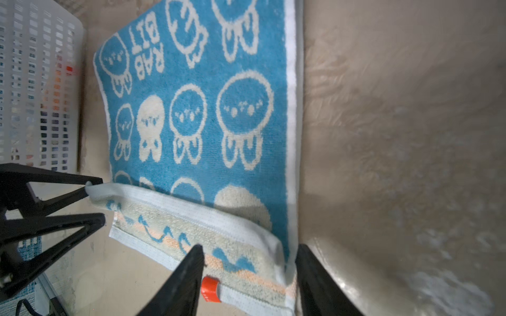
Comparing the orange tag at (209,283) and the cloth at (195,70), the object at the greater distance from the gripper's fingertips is the cloth.
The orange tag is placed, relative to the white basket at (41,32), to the right in this shot.
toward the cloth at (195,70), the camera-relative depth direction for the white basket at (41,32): closer
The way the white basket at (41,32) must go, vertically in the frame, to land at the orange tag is down.
